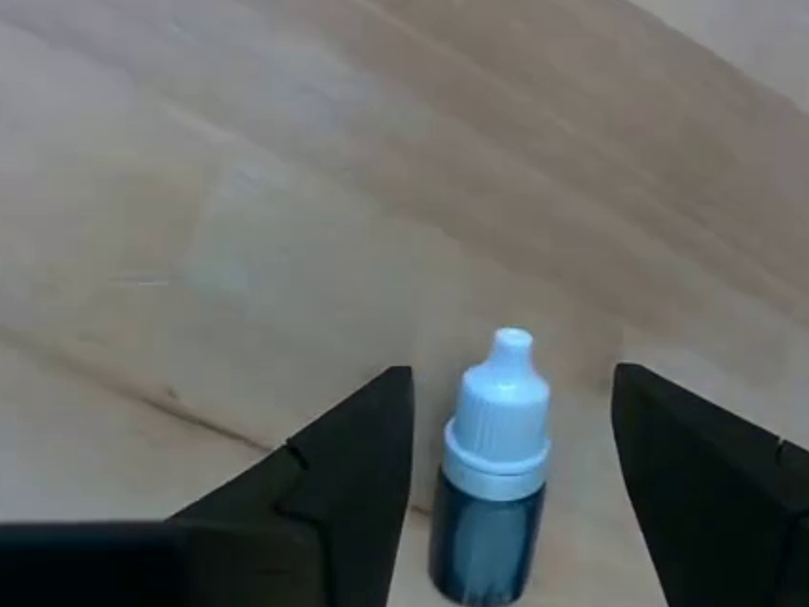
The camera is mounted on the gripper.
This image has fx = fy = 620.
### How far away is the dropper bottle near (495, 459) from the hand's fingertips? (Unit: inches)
0.6 inches.

